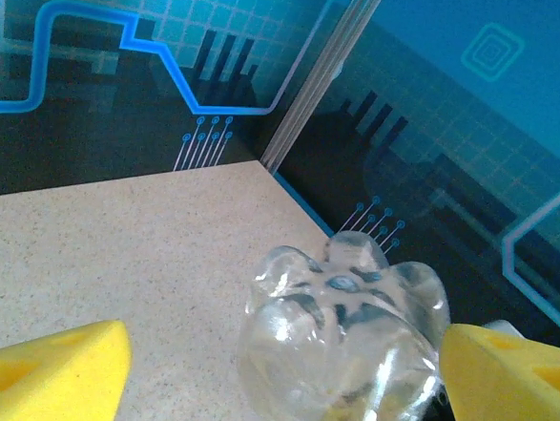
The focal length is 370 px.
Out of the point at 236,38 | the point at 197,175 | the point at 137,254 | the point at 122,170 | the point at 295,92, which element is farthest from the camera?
the point at 295,92

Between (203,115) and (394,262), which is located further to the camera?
(394,262)

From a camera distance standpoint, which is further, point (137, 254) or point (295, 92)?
point (295, 92)

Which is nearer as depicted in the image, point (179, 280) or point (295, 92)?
point (179, 280)

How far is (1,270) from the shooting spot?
46.1 centimetres

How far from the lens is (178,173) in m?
0.763

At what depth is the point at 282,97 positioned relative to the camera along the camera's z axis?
0.822 m

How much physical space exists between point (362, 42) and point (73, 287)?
2.250ft

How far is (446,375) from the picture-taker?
0.298ft

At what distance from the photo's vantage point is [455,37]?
0.651 m

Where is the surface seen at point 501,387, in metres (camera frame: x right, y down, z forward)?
(0.042, 0.033, 0.070)

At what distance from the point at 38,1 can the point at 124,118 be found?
0.672 ft

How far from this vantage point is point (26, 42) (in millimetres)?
418

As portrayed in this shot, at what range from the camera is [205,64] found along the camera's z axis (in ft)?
2.011

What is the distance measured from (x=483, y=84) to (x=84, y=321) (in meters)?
0.721

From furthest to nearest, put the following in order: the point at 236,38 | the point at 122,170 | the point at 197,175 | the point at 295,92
the point at 295,92
the point at 197,175
the point at 122,170
the point at 236,38

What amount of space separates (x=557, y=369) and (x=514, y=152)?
67.2cm

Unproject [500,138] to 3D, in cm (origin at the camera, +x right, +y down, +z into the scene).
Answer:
(38.2, -12.4, 63.8)

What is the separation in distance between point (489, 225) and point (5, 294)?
0.757 m

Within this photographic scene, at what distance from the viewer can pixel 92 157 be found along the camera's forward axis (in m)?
0.597

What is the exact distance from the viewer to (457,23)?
0.644 m

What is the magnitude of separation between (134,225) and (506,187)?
64.2 centimetres

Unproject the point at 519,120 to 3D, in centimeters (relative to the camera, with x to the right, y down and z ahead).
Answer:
(40.0, -15.0, 61.5)
